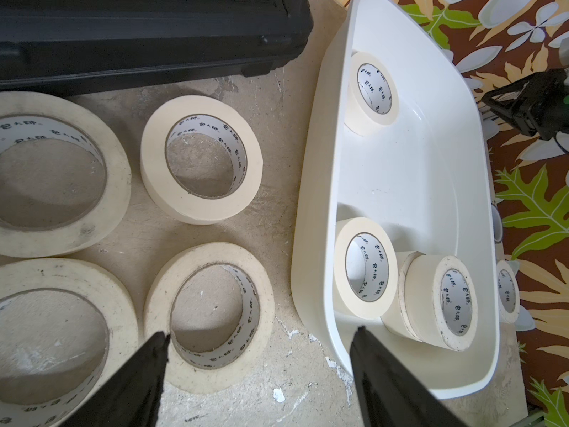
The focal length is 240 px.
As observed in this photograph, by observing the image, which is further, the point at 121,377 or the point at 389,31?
the point at 389,31

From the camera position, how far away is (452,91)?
1.507ft

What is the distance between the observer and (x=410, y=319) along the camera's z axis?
0.334 m

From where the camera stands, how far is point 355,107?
36.0 cm

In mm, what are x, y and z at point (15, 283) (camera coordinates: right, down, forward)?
(-171, 42, 138)

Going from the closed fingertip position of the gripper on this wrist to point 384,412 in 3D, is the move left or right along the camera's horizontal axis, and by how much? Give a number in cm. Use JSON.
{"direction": "right", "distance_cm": 3.9}

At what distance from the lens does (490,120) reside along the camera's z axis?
78.7 centimetres

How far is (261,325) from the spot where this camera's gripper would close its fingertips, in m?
0.138

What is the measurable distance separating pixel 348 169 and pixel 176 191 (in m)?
0.265

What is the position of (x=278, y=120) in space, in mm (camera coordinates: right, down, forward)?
(-9, -118, 323)

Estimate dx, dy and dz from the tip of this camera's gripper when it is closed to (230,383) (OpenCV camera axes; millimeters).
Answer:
(-39, 86, 106)

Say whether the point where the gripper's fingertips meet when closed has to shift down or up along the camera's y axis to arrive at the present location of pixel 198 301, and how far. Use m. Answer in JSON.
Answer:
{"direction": "down", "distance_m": 0.032}

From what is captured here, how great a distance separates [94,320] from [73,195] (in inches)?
3.90

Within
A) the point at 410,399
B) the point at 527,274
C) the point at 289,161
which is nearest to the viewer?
the point at 410,399

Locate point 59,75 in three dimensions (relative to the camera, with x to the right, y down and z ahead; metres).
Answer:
(-0.166, -0.095, 0.160)

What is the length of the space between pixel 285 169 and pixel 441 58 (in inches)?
13.36

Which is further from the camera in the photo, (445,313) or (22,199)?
(445,313)

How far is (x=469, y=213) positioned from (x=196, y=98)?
17.85 inches

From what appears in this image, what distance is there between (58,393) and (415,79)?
0.613 metres

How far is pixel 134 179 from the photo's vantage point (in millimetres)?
215

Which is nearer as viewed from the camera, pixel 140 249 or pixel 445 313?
pixel 140 249

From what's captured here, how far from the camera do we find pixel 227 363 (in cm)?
20.3

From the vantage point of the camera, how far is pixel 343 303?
28.4 cm

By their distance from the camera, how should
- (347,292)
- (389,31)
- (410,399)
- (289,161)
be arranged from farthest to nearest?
(389,31)
(289,161)
(347,292)
(410,399)

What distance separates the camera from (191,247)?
21.1cm

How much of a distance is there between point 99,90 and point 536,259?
3.128 ft

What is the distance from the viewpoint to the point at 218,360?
0.685 feet
